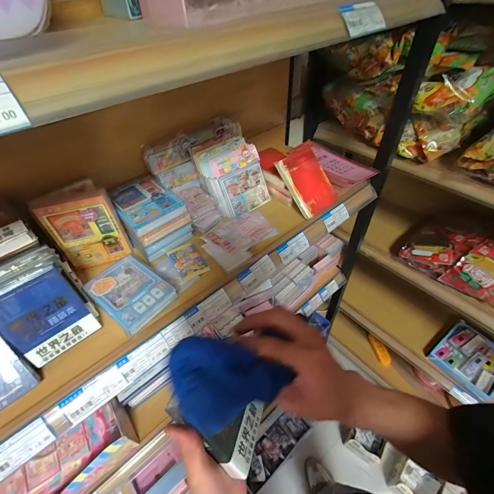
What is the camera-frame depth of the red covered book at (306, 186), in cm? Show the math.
Edge pixels: (290, 153), (323, 211)
Actual size parallel to the image plane ≈ 14.8 cm
Size in pixels = √((323 - 290)² + (211 - 153)²) = 67 px
Focal length ≈ 270 px
Depth = focal length × actual size / size in pixels = 270 × 14.8 / 67 = 59.6 cm
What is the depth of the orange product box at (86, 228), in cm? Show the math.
Edge pixels: (63, 190), (99, 265)
Actual size parallel to the image plane ≈ 14.8 cm
Size in pixels = √((99 - 63)² + (265 - 190)²) = 83 px
Depth = focal length × actual size / size in pixels = 270 × 14.8 / 83 = 48.1 cm
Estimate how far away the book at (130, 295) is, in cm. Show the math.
Edge pixels: (108, 268), (155, 316)
Actual size parallel to the image plane ≈ 10.9 cm
Size in pixels = √((155 - 108)² + (316 - 268)²) = 67 px
Depth = focal length × actual size / size in pixels = 270 × 10.9 / 67 = 43.9 cm
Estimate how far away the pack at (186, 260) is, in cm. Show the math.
Edge pixels: (180, 246), (198, 276)
Actual size parallel to the image plane ≈ 6.7 cm
Size in pixels = √((198 - 180)² + (276 - 246)²) = 35 px
Depth = focal length × actual size / size in pixels = 270 × 6.7 / 35 = 51.7 cm
